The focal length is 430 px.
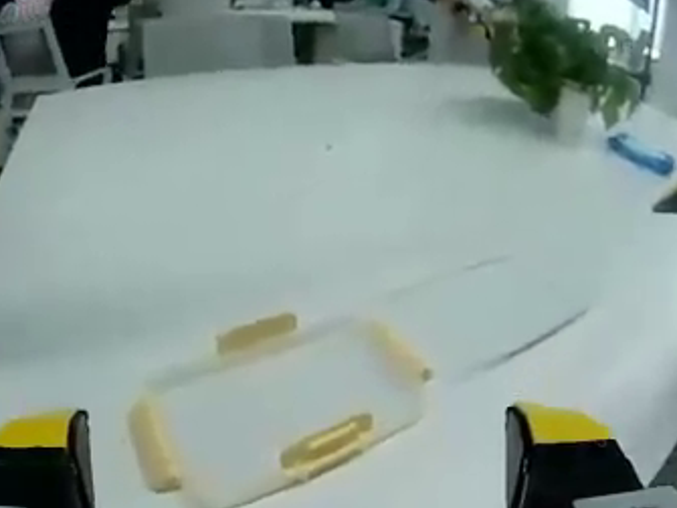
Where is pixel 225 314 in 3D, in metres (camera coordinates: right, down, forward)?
(-0.093, 0.051, 0.345)

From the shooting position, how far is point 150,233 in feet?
1.388

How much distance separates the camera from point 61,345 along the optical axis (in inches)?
11.34

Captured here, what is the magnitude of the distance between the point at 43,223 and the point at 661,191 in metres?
1.026

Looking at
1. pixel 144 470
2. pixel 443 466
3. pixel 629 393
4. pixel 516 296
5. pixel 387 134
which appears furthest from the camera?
pixel 387 134

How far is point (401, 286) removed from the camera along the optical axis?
39.6 centimetres

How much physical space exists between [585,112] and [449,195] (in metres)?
0.489

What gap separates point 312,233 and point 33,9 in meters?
2.758

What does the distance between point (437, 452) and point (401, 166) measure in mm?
440

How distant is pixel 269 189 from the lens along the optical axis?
1.719ft

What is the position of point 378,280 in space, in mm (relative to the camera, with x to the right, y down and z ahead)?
(38, 25, 401)

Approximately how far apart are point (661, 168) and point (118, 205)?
104.0 centimetres

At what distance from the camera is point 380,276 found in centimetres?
40.6

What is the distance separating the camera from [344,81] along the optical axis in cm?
103.2

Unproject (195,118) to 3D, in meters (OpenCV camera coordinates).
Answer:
(-0.263, -0.248, 0.732)

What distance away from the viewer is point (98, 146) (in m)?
0.602

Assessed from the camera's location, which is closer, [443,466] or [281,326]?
[443,466]

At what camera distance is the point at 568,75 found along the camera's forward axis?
0.752 m

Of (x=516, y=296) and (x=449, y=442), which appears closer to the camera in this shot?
(x=449, y=442)

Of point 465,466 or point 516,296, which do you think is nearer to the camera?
point 465,466

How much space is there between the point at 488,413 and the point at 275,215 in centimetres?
30.7

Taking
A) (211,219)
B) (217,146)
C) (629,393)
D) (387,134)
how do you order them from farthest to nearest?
(387,134) → (217,146) → (211,219) → (629,393)

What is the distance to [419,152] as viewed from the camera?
66.8 cm
